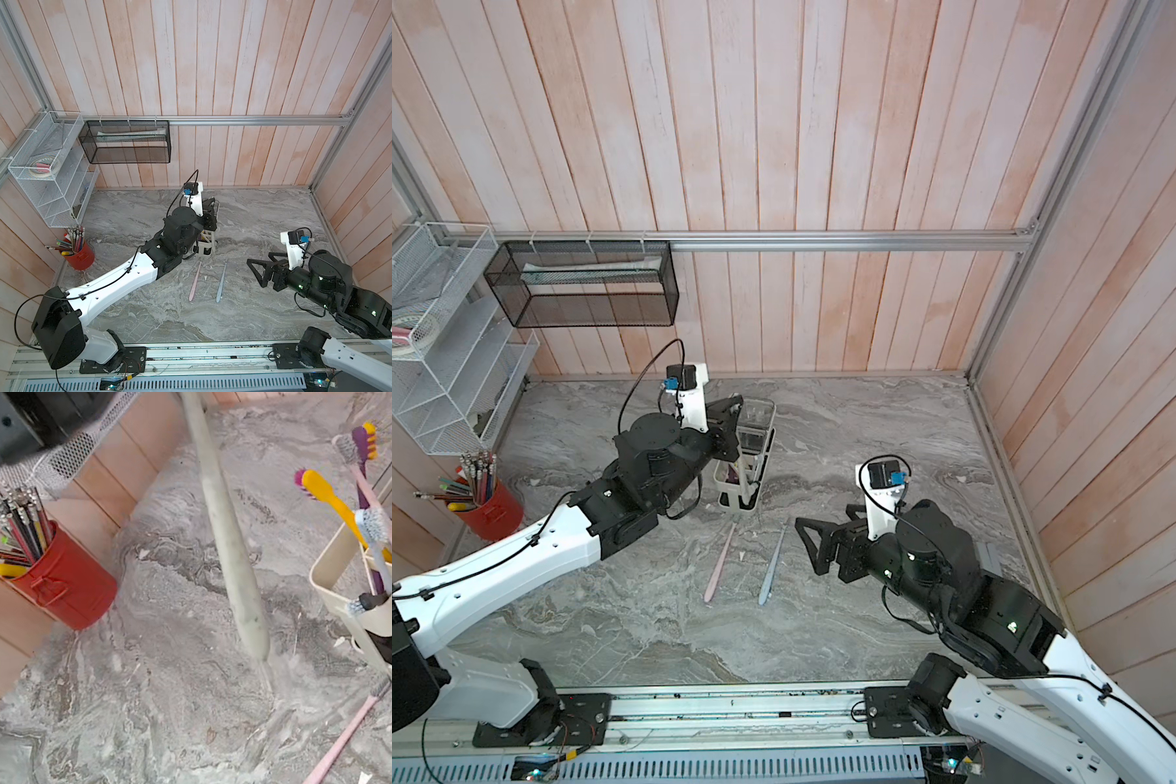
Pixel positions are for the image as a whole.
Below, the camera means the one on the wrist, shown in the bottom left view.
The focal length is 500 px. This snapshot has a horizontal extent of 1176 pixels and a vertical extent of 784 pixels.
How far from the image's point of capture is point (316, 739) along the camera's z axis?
1.425 feet

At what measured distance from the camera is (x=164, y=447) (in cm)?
92.5

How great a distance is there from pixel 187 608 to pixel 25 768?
0.267 metres

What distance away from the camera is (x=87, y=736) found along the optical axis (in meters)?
0.633

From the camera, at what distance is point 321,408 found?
2.410 feet

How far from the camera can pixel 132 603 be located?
29.13 inches

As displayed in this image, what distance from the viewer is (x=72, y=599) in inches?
28.51

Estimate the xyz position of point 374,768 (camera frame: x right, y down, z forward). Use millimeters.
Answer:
(148, 140, 387)

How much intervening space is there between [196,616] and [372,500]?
32.8 centimetres

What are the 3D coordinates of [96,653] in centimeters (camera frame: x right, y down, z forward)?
(-12.5, 8.4, 71.6)

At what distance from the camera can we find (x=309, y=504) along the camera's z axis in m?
0.628

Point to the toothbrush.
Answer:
(218, 497)

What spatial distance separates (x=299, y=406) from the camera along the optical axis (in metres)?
0.779

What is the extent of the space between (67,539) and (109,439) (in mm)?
227

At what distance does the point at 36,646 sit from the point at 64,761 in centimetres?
24.8
